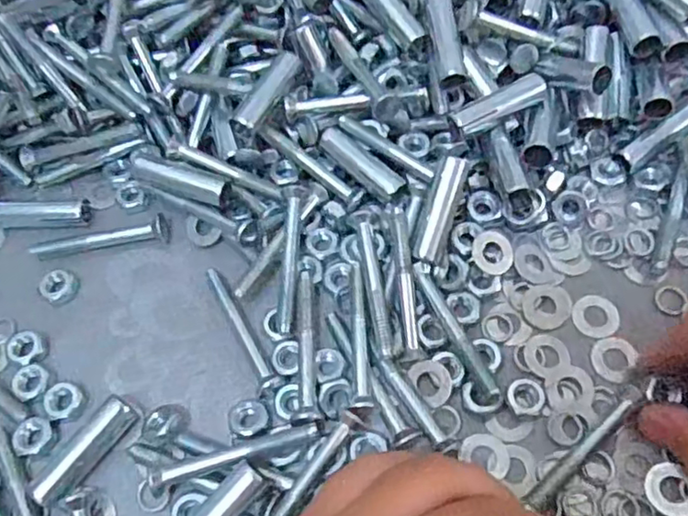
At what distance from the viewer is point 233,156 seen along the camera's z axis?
0.846ft

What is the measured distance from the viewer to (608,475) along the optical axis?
205 mm

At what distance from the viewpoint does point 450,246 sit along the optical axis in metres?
0.236

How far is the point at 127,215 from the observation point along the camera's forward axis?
26.6 centimetres

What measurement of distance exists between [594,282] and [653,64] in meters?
0.088

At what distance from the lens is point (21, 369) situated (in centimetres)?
23.4

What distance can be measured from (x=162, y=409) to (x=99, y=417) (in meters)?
0.022

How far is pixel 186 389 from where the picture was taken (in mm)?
229

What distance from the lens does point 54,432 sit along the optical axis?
22.4 cm

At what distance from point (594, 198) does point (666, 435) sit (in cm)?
9.5

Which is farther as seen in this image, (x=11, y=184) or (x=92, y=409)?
(x=11, y=184)

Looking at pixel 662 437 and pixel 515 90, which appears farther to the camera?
pixel 515 90

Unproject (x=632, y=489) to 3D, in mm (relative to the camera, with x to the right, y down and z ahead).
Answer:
(92, 74, 203)

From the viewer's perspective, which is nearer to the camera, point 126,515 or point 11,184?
point 126,515

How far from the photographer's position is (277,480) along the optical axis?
8.10 inches

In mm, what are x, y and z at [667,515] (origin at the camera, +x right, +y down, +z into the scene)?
(100, 80, 198)

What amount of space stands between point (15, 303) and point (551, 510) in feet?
0.688

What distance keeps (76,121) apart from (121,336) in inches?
3.76

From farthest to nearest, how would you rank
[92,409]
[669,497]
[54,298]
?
[54,298], [92,409], [669,497]

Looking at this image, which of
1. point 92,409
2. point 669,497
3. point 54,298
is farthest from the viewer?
point 54,298

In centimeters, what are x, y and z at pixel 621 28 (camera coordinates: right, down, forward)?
(11.1, -9.2, 25.4)

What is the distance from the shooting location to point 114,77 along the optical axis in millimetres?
264

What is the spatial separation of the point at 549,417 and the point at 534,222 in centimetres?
7.4
